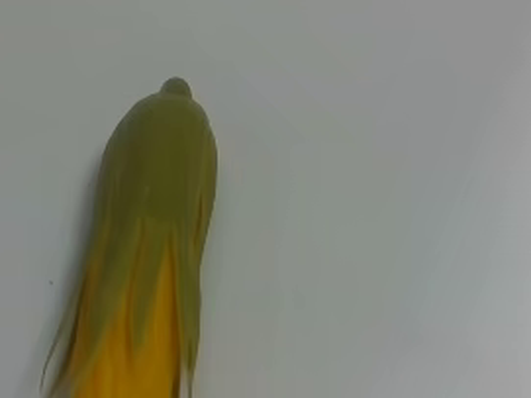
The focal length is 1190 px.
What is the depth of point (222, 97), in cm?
57.2
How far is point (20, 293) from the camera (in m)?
0.50
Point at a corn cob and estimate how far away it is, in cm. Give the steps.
Position in the image: (142, 289)
Edge pixels: (76, 282), (201, 293)
Span in pixels = sqrt((201 - 76)**2 + (293 - 282)**2) = 125 px
Physical span ~ 4.9 cm
Depth = focal length * physical span / span in pixels = 1190 * 4.9 / 125 = 46.6 cm
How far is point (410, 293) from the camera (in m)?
0.49
